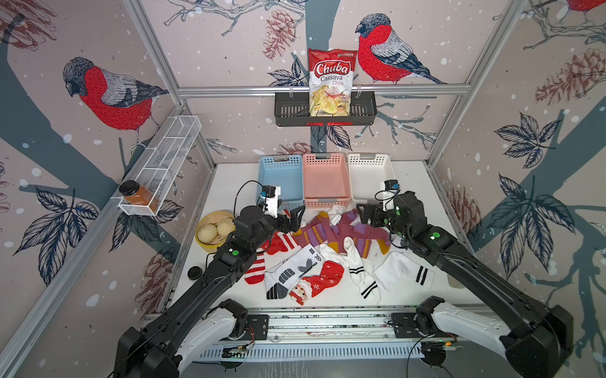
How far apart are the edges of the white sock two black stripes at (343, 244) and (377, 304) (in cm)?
22.9
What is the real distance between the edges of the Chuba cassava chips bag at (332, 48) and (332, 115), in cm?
24.9
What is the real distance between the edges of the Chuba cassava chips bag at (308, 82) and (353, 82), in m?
0.17
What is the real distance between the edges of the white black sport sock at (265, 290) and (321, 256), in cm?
23.2
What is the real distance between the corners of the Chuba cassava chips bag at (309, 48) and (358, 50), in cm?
18.3
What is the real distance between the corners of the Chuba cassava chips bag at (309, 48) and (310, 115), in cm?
24.4
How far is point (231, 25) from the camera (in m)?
0.80
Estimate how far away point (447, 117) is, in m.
1.06
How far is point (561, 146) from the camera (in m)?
0.63
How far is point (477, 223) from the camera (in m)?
0.94
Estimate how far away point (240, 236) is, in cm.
57.0
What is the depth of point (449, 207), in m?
1.10
